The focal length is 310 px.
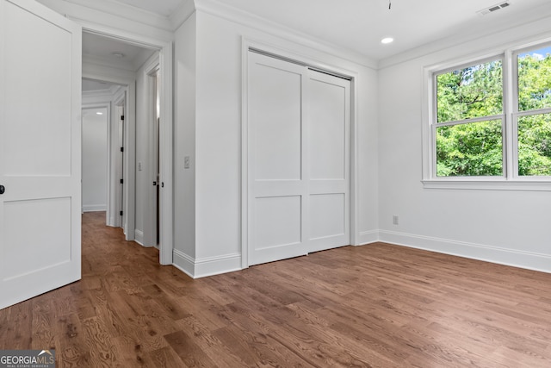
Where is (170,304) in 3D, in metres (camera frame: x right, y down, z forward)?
(-0.78, 0.90, 2.32)

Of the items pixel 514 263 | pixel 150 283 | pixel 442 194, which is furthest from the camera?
pixel 442 194

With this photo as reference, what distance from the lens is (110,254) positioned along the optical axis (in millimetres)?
3898

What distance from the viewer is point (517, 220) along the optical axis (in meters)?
3.41

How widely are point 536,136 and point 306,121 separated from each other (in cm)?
249

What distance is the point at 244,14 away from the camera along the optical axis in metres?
3.28

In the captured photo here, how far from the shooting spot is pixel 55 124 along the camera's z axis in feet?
8.70

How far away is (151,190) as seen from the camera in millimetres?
4332

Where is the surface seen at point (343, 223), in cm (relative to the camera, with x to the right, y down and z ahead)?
(97, 56, 446)

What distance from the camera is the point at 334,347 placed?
173cm

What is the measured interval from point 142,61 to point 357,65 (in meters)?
3.06

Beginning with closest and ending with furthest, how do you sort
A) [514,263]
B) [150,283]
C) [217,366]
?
[217,366] → [150,283] → [514,263]

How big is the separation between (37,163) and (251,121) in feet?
6.40

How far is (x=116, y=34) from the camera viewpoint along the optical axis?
122 inches

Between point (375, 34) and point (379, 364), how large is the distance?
145 inches

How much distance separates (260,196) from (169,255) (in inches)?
47.1

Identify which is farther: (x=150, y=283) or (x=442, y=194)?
(x=442, y=194)

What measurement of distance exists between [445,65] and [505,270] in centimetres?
256

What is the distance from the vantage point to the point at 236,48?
3277 mm

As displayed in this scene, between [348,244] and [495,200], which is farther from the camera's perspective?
[348,244]

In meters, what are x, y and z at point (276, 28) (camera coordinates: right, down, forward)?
(0.01, -1.78, 3.58)

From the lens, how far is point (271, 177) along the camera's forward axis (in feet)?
11.8
